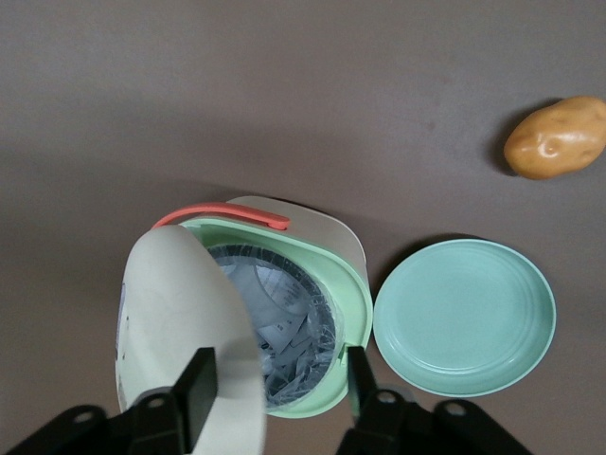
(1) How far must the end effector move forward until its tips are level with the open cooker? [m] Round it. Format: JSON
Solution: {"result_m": 0.12}
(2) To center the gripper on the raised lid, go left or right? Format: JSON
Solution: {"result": "left"}
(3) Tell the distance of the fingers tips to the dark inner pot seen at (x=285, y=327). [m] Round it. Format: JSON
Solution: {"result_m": 0.14}
